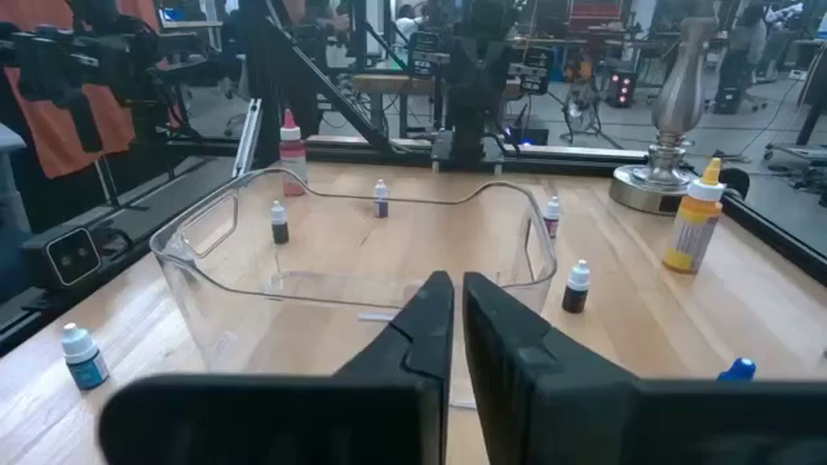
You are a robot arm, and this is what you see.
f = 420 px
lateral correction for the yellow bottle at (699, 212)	right
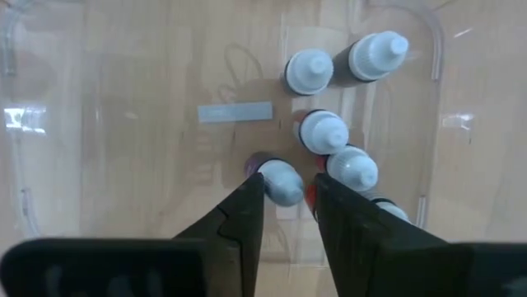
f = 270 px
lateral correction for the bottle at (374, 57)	right
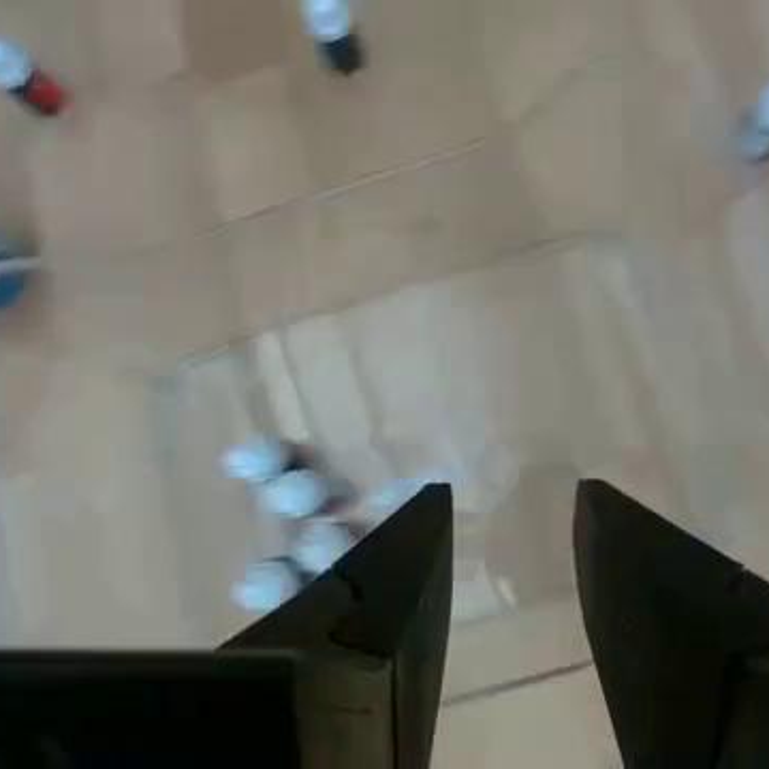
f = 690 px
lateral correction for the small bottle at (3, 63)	left
